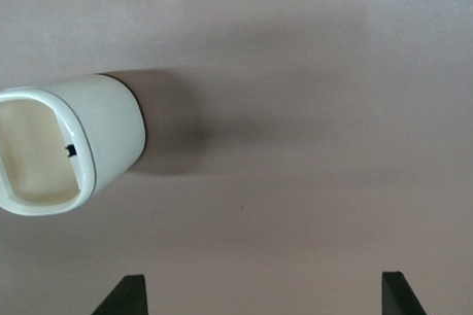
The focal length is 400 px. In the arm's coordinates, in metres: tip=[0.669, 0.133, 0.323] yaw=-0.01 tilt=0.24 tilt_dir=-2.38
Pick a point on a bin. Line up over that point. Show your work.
Bin: at (72, 142)
Spot straight below the gripper: (334, 96)
Error right in the picture ≈ -0.242 m
Error up in the picture ≈ -0.020 m
Picture right, in the arm's axes = (cos(yaw), sin(yaw)) = (cos(-0.01), sin(-0.01)) = (1.000, -0.010)
Picture up, in the arm's axes = (-sin(yaw), cos(yaw)) = (0.010, 1.000)
Move = error right × picture right + error up × picture up = -0.242 × (1.000, -0.010) + (-0.020) × (0.010, 1.000) = (-0.242, -0.018) m
Target = tip + move = (0.669, 0.133) + (-0.242, -0.018) = (0.427, 0.115) m
Distance to move = √((-0.242)² + (-0.018)²) = 0.243 m
Lined up before the move (within 0.02 m)? 0.243 ≥ 0.02, so no
